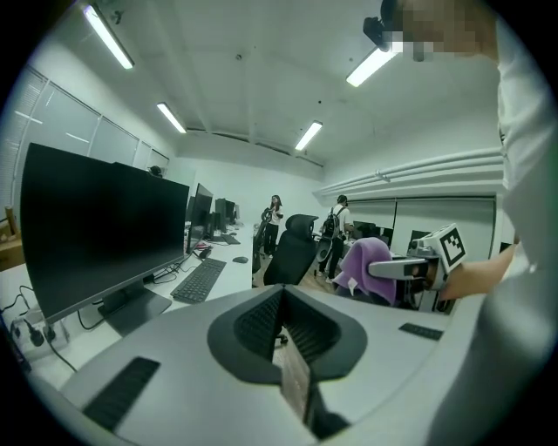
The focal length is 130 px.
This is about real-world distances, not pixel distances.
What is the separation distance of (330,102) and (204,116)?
3305mm

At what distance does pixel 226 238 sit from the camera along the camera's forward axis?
1.42 m

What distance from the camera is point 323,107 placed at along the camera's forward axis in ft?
7.24

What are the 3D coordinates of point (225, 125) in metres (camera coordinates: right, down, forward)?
(-1.733, -2.970, 3.385)

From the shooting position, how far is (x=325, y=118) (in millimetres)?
2507

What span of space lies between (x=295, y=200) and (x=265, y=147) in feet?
7.14

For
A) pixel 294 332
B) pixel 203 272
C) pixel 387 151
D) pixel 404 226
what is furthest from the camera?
pixel 387 151

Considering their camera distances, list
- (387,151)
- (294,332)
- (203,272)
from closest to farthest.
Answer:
(294,332)
(203,272)
(387,151)

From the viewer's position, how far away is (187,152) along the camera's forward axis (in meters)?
3.57

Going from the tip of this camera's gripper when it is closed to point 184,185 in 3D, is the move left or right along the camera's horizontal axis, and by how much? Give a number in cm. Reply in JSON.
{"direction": "left", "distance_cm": 40.2}

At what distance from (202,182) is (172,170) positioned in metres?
1.12

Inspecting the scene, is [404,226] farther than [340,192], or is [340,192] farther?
[340,192]

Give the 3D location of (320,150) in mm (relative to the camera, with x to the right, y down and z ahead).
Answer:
(1306, -2365, 3977)

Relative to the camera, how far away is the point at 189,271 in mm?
596

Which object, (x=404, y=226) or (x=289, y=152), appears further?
(x=289, y=152)

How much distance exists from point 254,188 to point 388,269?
431.7 cm

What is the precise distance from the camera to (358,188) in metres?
2.98

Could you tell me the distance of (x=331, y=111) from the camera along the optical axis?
2238 millimetres

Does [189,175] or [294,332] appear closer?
[294,332]

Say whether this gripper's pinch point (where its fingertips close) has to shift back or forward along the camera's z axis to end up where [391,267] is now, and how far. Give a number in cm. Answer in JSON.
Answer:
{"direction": "forward", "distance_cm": 6.4}

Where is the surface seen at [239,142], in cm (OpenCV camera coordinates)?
(-144.6, -273.1, 404.5)

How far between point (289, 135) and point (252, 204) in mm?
2431

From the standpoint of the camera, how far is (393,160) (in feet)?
6.93

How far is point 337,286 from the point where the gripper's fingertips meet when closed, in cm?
21.8

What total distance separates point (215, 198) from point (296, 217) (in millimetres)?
3711

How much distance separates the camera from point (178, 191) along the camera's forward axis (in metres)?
0.43

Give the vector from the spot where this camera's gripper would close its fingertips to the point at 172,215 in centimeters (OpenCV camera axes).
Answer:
(-42.1, -7.4, 30.5)
